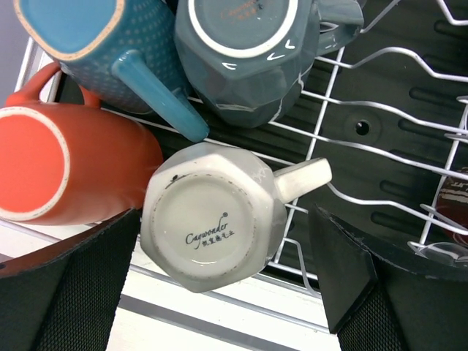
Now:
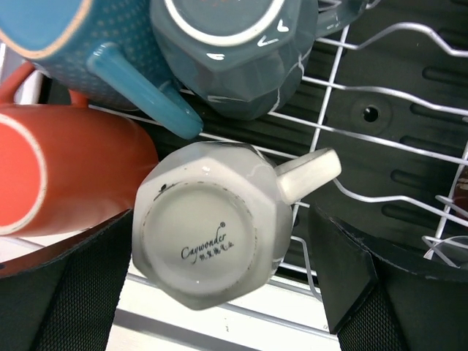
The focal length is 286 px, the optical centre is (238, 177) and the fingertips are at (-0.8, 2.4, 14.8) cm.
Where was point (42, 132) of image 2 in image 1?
[67, 128]
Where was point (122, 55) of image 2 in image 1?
[143, 62]
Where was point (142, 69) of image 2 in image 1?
[158, 75]
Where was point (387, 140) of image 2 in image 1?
[377, 148]
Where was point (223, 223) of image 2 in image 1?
[225, 213]
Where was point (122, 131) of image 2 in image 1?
[133, 132]
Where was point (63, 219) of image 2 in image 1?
[75, 211]
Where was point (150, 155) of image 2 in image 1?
[155, 157]
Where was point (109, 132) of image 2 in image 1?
[122, 132]
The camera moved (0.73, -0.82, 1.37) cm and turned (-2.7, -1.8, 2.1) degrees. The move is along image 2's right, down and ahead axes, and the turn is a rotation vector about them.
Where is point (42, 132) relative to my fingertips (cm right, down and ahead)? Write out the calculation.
Same point in image 1: (67, 128)
Lens distortion: small
Without the rotation = (67, 128) rotated by (2.7, 1.8, -2.1) degrees = (76, 121)
Shift in x = 76 − 42 = 34 px
Pixels from centre = 76 − 238 = -162 px
Depth = (focal length × move right − pixels from centre × move ahead) / shift = (286 × 0.73 − (-162) × 1.37) / 34 = (208.78 − (-221.94)) / 34 = 430.72 / 34 = 12.7 cm
Right of the camera ≈ -8.9 cm
Down from the camera ≈ -2.0 cm
Offset = (right, down, depth) − fingertips = (-8.9, -2.0, 12.7) − (-0.8, 2.4, 14.8) = (-8.1, -4.4, -2.1) cm
Is that point where the fingertips would close? no
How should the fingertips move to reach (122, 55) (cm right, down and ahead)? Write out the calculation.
Same point in image 1: (143, 62)
Lens distortion: small
Without the rotation = (143, 62) rotated by (2.7, 1.8, -2.1) degrees = (147, 51)
Shift in x = 147 − 122 = 25 px
Pixels from centre = 147 − 238 = -91 px
Depth = (focal length × move right − pixels from centre × move ahead) / shift = (286 × 0.73 − (-91) × 1.37) / 25 = (208.78 − (-124.67)) / 25 = 333.45 / 25 = 13.3 cm
Right of the camera = (x − centre x) × depth / focal length = (122 − 238) × 13.3 / 286 = -5.4 cm
Down from the camera = (y − centre y) × depth / focal length = (55 − 177) × 13.3 / 286 = -5.7 cm
Offset = (right, down, depth) − fingertips = (-5.4, -5.7, 13.3) − (-0.8, 2.4, 14.8) = (-4.6, -8.1, -1.5) cm
Is that point where the fingertips would close? no
